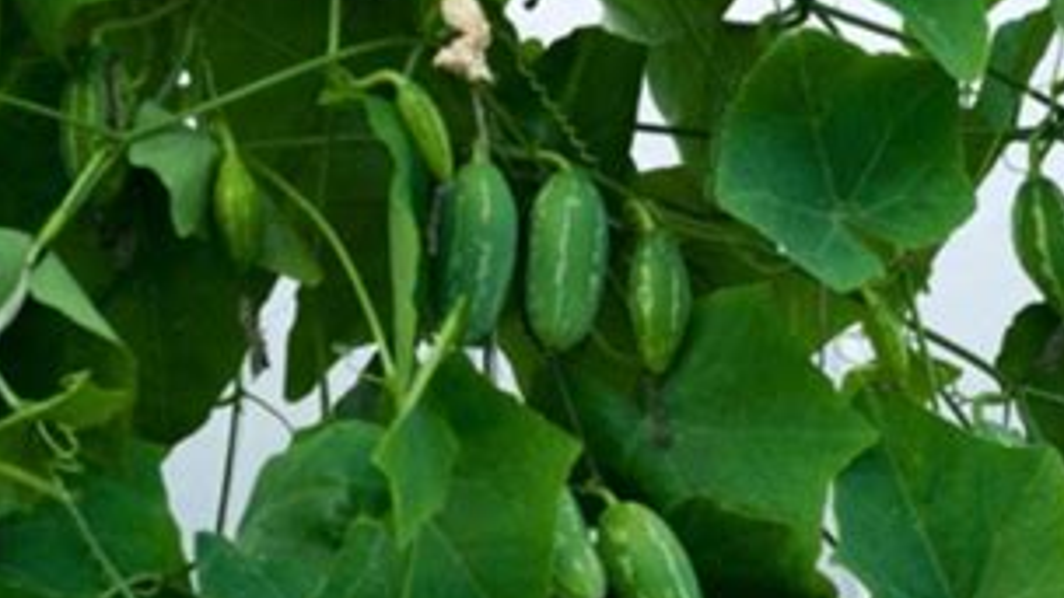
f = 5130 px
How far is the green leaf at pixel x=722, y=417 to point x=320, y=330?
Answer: 0.6 ft
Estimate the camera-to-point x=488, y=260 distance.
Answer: 4.5 ft
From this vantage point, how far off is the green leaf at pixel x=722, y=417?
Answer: 4.7 ft
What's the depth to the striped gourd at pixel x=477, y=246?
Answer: 4.5 ft
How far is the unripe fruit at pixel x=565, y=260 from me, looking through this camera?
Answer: 4.6 ft
